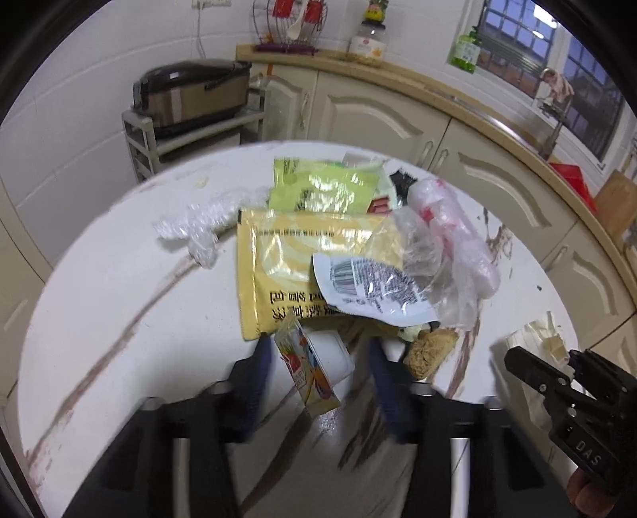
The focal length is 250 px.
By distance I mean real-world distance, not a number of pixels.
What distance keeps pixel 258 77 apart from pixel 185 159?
0.432 m

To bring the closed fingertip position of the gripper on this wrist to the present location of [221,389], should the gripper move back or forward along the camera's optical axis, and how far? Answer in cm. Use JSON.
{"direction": "back", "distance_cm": 5.2}

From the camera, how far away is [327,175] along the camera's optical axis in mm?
175

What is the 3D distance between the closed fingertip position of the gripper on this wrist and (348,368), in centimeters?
2.6

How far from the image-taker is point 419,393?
0.256ft

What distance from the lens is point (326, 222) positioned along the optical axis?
0.159 meters

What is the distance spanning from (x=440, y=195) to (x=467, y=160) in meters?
0.487

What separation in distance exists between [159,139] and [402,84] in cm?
66.3

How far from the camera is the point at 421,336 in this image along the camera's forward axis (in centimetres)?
14.0

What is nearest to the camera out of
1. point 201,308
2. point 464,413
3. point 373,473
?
point 464,413

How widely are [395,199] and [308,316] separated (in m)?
0.103

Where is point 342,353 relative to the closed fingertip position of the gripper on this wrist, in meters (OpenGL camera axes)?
(0.014, -0.010, -0.012)

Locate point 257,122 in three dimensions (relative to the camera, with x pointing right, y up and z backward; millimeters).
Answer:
(-213, 541, -738)

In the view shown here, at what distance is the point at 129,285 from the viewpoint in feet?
0.471

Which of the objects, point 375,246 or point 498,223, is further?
point 498,223

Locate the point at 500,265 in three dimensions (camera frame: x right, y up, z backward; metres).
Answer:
(0.198, 0.013, -0.220)

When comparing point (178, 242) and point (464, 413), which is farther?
point (178, 242)

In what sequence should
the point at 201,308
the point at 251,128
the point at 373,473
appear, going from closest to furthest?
1. the point at 373,473
2. the point at 201,308
3. the point at 251,128

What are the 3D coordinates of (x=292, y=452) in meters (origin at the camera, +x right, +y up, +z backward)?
(-0.013, -0.089, -0.105)

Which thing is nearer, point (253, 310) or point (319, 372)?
point (319, 372)

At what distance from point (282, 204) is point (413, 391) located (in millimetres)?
143

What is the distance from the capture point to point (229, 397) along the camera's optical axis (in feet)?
0.249

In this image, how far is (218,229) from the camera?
172 millimetres

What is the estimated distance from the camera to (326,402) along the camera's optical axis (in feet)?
0.364

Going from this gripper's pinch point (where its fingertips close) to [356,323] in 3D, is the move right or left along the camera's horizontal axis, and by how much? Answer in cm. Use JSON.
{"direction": "right", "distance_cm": 2.5}

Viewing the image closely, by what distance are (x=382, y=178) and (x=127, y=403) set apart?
0.759 feet

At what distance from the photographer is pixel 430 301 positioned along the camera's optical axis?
135 millimetres
